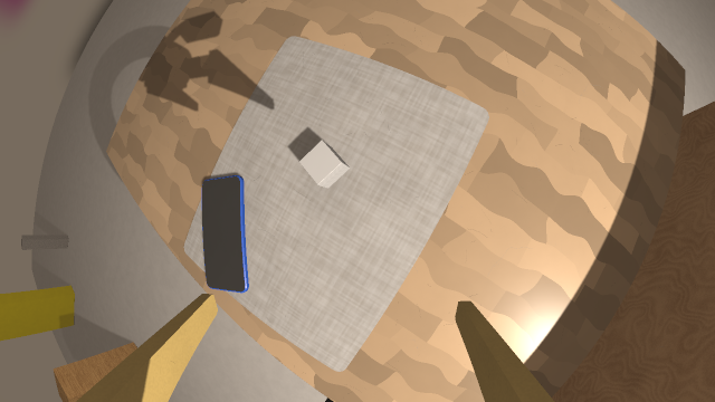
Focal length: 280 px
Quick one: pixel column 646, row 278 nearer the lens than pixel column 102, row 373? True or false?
True

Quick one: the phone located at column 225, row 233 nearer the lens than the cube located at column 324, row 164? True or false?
False

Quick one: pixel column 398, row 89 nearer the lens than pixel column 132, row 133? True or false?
True

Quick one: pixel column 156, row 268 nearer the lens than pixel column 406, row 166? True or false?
False

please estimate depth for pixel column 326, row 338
11.9 inches

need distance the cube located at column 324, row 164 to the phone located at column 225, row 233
6.7 inches

